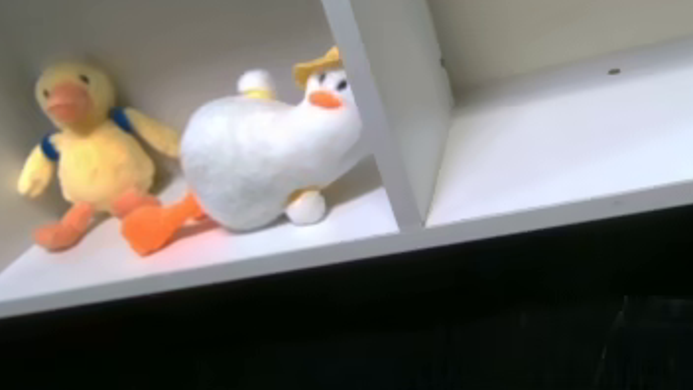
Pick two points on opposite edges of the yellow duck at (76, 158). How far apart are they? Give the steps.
Physical size ≈ 8.7 cm
Opposite edges: (32, 150), (152, 173)
Size in the image = sqrt((152 - 32)^2 + (173 - 150)^2) = 122 px
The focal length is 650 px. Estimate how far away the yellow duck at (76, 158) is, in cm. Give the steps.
Distance = focal length * physical size / size in the image = 650 * 8.7 / 122 = 46.4 cm
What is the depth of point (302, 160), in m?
0.342
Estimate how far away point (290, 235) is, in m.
0.353
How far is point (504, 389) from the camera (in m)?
0.336
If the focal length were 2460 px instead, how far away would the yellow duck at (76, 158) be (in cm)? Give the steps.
Distance = focal length * physical size / size in the image = 2460 * 8.7 / 122 = 175.4 cm
